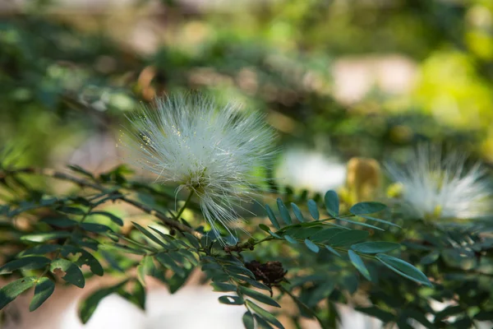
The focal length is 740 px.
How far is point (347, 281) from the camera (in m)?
0.32
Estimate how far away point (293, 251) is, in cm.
35.0
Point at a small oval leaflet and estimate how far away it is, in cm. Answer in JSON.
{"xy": [403, 269], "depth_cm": 25.8}
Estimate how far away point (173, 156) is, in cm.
29.6
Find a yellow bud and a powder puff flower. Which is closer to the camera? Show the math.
Yellow bud: at (363, 178), depth ≈ 37.5 cm
Powder puff flower: at (203, 150), depth ≈ 29.7 cm
Depths: 29.7 < 37.5
Closer to the camera: powder puff flower
